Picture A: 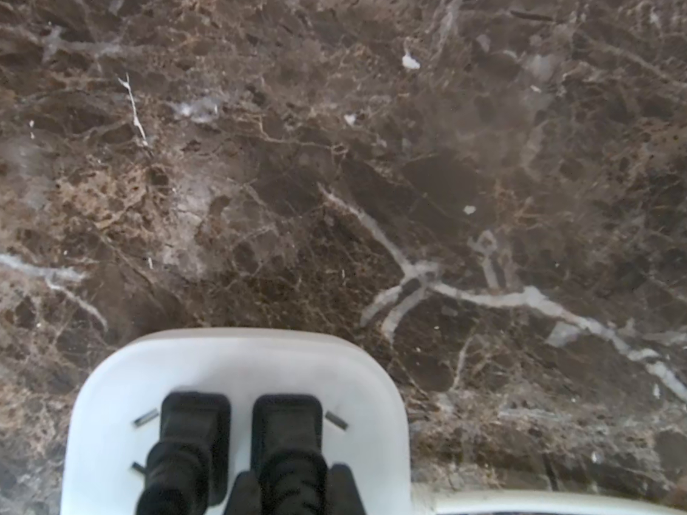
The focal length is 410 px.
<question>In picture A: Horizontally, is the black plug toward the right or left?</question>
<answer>left</answer>
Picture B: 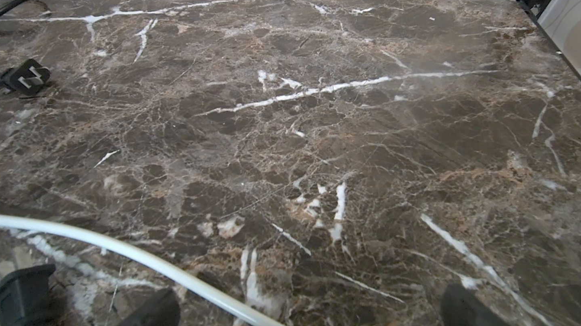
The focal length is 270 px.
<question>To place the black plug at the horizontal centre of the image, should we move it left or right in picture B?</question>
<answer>right</answer>
